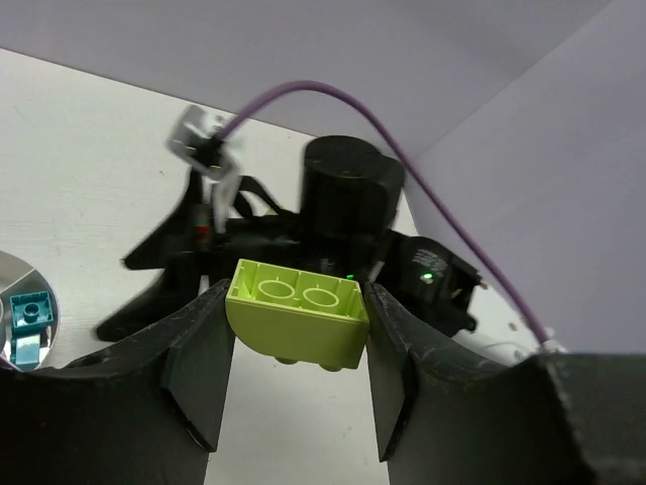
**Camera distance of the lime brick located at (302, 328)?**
About 12.8 centimetres.

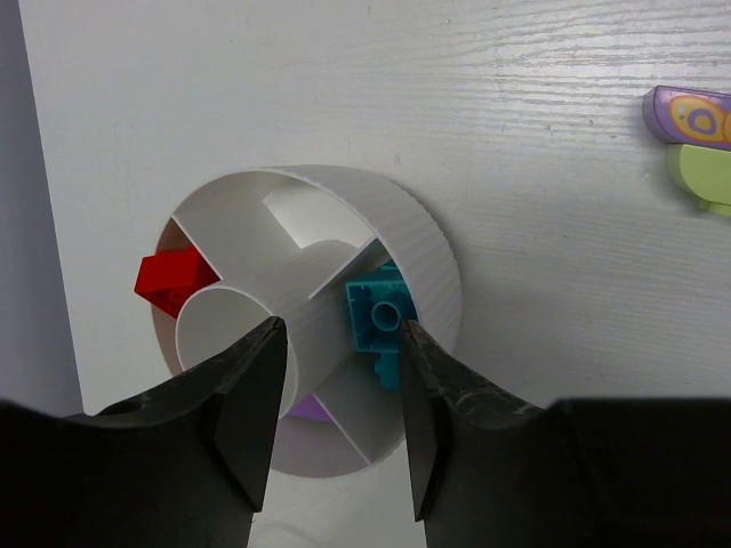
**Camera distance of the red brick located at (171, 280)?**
About 20.4 centimetres.

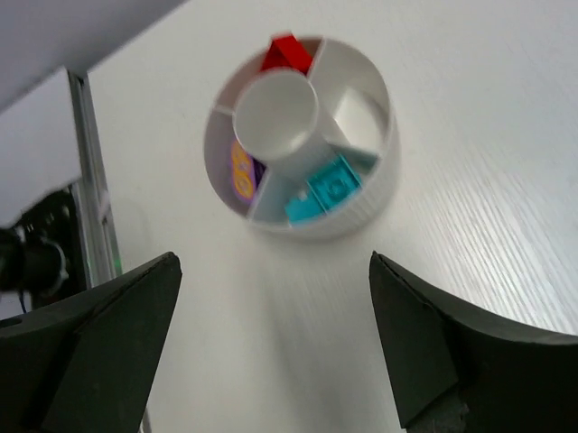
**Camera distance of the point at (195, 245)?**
About 38.5 centimetres.

